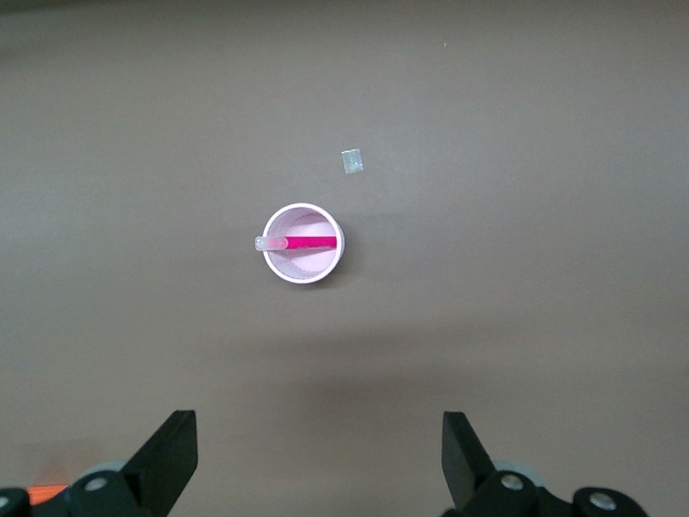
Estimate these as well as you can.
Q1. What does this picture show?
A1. A pink marker-like object lies across a small pale pink cup on a plain grey surface, with a small shiny clear square nearby and two dark gripper fingers at the bottom edge.

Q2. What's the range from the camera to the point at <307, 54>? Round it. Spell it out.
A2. Twenty-one inches

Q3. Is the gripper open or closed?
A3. Open

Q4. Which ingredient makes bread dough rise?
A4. Yeast

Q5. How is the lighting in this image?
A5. Soft and somewhat dim

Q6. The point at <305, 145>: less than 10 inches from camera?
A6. No

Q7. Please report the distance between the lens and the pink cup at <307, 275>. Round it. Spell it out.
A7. Twenty inches

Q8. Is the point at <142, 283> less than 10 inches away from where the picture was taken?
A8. No

